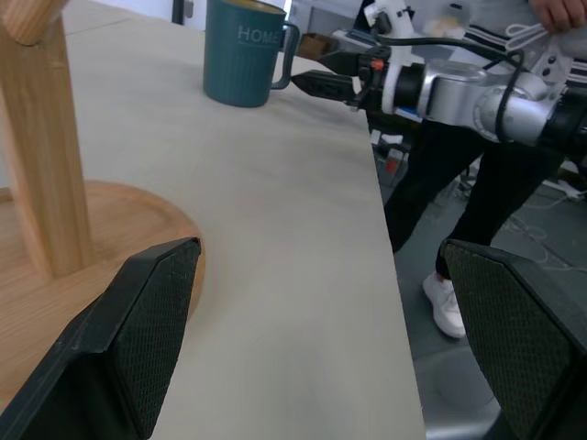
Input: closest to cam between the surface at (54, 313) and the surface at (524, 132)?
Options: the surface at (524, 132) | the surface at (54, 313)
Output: the surface at (54, 313)
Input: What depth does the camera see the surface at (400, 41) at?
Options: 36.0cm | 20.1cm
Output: 36.0cm
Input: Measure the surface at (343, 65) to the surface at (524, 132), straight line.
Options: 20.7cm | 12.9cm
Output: 20.7cm
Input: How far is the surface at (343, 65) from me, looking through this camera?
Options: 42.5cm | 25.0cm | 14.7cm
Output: 42.5cm
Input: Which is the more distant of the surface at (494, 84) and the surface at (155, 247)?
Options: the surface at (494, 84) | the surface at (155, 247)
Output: the surface at (494, 84)
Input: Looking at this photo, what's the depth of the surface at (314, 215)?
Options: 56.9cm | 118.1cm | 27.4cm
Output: 27.4cm
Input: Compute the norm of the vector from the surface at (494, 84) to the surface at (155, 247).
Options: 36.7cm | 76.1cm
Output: 36.7cm
